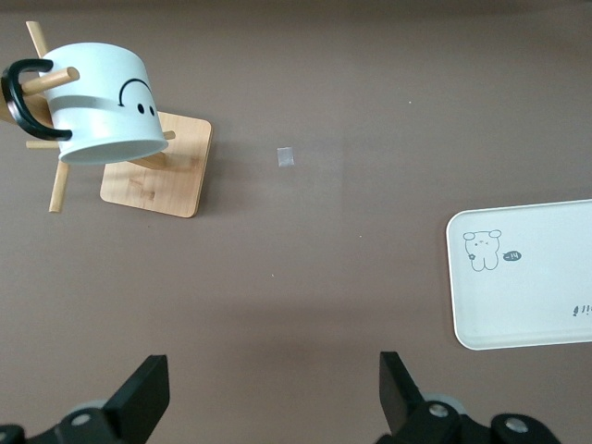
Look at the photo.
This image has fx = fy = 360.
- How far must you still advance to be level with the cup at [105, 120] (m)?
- about 0.148 m
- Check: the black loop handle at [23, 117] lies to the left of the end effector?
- yes
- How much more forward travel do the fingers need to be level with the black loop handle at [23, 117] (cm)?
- about 10.9 cm
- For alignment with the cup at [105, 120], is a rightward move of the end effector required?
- no
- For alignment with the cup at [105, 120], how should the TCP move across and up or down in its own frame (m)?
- left 0.152 m, up 0.138 m
